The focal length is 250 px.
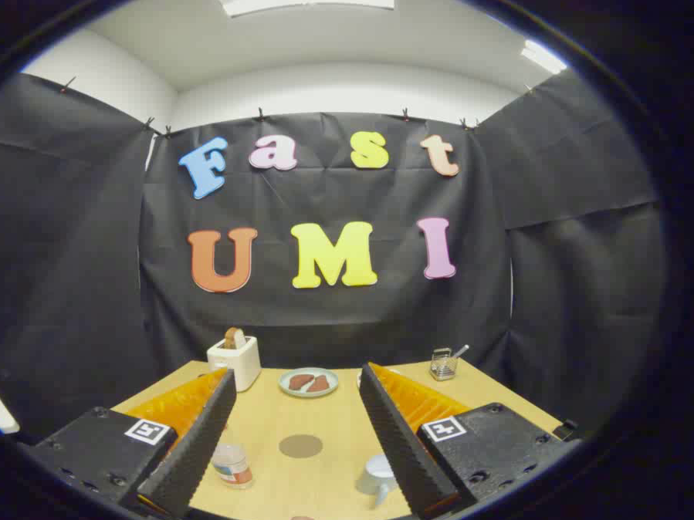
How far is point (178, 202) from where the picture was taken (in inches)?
36.84

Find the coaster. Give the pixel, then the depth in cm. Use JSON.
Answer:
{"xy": [300, 446], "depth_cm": 38.1}

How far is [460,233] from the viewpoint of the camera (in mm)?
1057

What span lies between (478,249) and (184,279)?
130.3cm

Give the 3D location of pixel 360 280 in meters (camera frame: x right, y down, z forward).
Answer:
(0.053, 0.090, 0.986)

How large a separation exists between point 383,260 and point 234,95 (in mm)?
1335

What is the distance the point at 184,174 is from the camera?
95.7 centimetres

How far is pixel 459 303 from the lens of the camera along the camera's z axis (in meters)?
1.03

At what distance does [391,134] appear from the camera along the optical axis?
1.09m

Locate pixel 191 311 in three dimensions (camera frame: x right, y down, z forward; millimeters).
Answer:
(-623, 238, 868)

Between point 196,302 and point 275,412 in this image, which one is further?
point 196,302

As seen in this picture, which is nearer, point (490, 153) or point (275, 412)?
point (275, 412)

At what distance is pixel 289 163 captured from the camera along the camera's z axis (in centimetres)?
101.4

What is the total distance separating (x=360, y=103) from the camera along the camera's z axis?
44.15 inches

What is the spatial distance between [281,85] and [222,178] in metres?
0.79

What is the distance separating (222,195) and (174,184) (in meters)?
0.29

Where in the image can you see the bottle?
(232, 464)

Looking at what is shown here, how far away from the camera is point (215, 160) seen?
0.97m

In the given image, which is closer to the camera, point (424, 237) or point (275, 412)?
point (275, 412)
